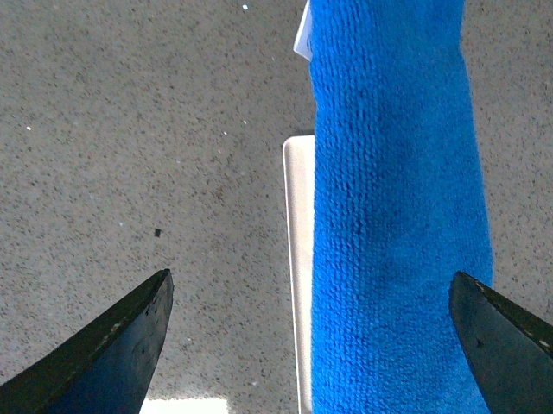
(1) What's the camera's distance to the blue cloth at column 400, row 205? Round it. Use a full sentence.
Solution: In this image, the depth of the blue cloth at column 400, row 205 is roughly 5 inches.
